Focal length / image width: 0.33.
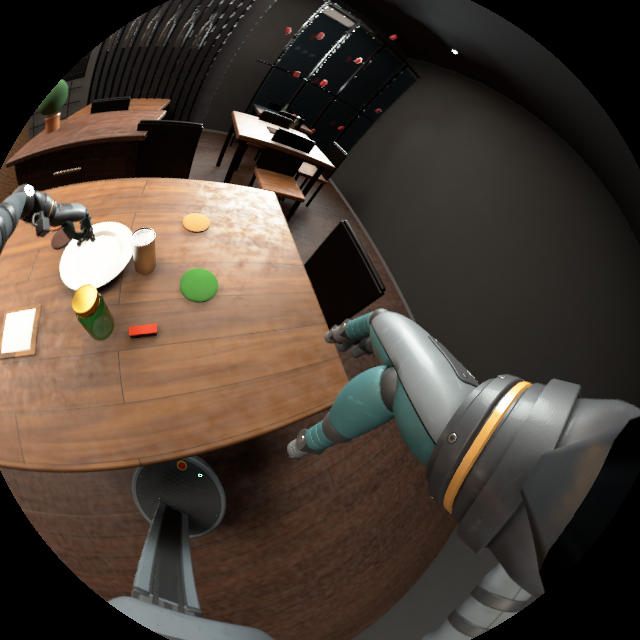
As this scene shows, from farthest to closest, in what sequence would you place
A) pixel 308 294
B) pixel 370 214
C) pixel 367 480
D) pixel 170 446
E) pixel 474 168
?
pixel 370 214 > pixel 474 168 > pixel 367 480 > pixel 308 294 > pixel 170 446

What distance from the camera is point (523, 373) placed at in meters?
1.56

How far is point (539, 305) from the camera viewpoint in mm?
1399

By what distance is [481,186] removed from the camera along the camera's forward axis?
5.490 feet

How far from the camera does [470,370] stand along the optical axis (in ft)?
6.93

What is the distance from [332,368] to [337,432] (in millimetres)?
543

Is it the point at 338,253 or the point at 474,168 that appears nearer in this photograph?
the point at 338,253

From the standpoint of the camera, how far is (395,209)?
2.69m

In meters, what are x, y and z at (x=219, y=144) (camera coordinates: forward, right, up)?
(2.217, -1.537, 2.685)

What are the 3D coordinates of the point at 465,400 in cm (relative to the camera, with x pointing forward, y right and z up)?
(5.8, 5.1, -2.8)

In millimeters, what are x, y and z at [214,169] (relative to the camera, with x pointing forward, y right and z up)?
(1889, -1266, 1806)

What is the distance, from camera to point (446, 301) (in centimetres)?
232.3

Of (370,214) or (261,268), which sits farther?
(370,214)

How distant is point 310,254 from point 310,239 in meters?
0.25

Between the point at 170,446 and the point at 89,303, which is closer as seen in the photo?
the point at 89,303

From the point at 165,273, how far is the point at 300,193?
1.59m

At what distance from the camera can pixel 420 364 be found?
82 mm

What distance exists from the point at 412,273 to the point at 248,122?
2665mm

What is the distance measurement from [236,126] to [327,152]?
50.36 inches

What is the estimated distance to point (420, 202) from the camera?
2.37 meters

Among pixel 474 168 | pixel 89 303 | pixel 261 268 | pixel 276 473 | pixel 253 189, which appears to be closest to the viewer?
pixel 89 303

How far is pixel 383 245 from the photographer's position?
9.694 feet

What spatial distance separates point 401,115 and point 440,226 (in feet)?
7.12
